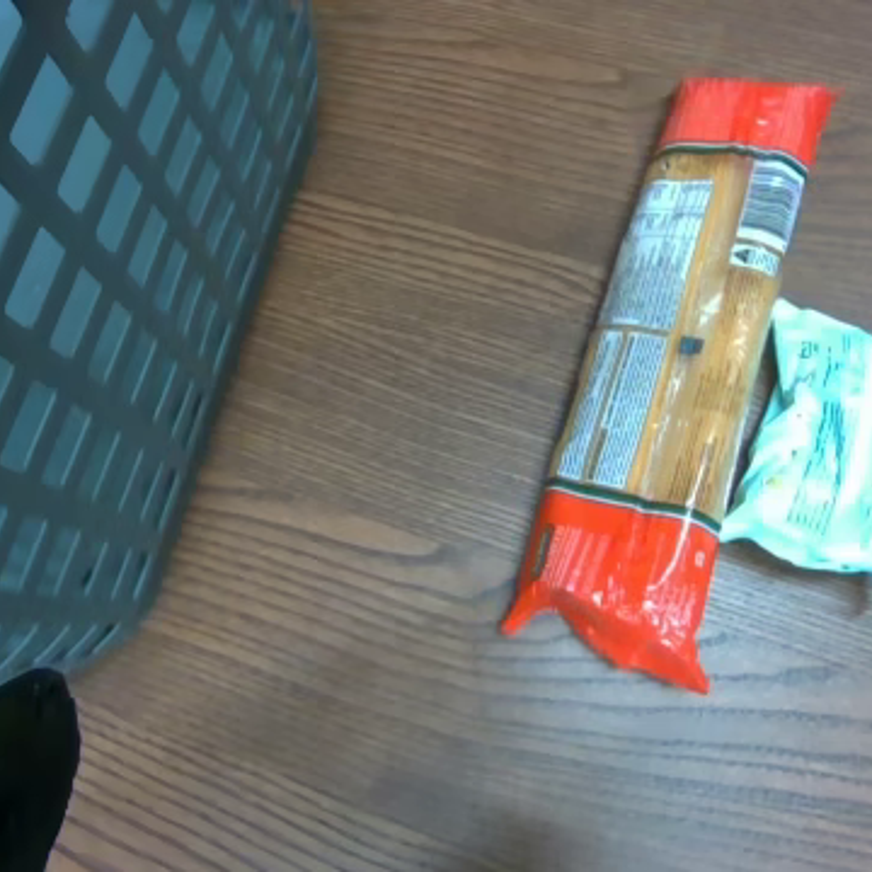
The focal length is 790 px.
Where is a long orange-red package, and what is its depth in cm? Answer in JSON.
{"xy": [626, 531], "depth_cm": 32.9}
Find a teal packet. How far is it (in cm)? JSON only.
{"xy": [824, 507], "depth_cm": 33.4}
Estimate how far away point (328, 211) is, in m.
0.424
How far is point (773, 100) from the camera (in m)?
0.376
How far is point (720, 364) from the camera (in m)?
0.346
